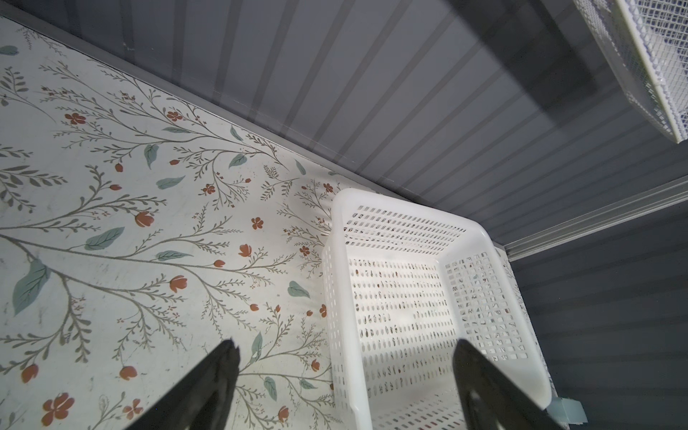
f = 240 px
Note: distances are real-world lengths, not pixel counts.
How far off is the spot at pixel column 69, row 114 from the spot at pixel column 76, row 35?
143 mm.
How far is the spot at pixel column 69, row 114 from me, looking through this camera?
257 mm.
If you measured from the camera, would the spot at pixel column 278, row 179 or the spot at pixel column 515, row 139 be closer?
The spot at pixel column 278, row 179.
